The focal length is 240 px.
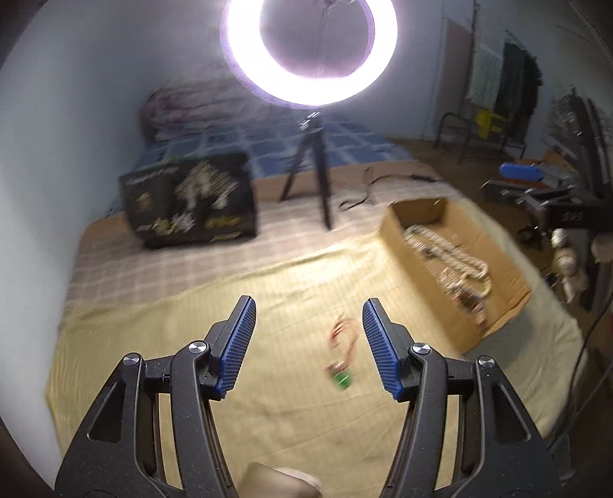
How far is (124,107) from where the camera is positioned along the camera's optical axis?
1.910ft

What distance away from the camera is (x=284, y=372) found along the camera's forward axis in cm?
24.2

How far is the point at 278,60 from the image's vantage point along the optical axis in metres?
0.253

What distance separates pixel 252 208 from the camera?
36.9 cm

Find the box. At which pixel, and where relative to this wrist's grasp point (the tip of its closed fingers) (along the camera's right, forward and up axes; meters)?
[429,289], offset (0.167, 0.157, -0.030)

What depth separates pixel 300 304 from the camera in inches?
12.24

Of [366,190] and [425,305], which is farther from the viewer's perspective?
[366,190]

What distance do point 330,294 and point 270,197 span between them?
26.5 cm

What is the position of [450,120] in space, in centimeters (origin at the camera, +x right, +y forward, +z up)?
(133.9, 169.7, 112.8)

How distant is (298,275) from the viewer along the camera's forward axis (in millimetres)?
345

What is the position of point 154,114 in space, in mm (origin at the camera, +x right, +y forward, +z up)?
(-656, 755, 548)

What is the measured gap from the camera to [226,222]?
0.367 meters

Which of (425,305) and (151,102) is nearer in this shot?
(425,305)

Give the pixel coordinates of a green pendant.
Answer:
(341, 379)

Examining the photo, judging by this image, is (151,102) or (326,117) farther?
(326,117)

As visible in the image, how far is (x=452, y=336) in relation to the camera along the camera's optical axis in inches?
9.93

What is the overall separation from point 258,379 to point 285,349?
0.167 ft

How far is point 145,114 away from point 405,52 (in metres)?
1.900

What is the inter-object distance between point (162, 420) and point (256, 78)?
1.450 ft
